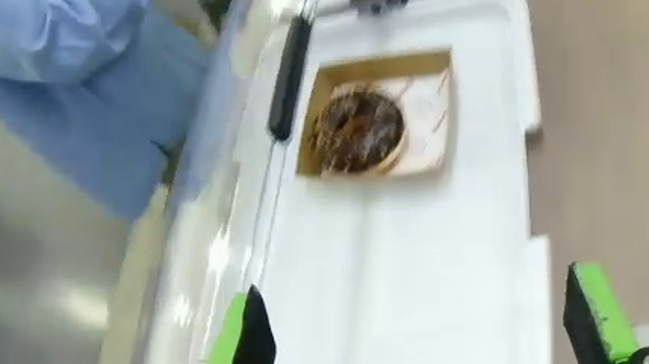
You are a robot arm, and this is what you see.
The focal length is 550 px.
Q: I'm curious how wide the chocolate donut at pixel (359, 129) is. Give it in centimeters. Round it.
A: about 9 centimeters
